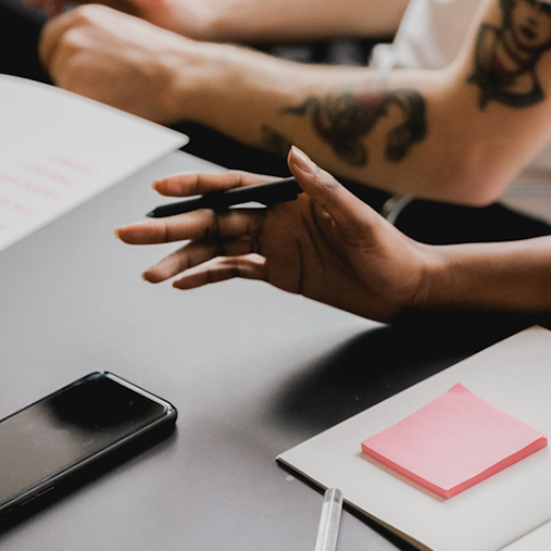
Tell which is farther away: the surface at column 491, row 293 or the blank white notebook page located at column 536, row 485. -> The surface at column 491, row 293.
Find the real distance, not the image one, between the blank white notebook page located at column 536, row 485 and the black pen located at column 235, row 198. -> 275 mm.
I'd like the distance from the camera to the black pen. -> 882 mm.
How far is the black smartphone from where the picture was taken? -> 769 mm.
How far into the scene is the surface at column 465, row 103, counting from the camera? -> 1147 mm.
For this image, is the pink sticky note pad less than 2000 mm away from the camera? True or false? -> True.
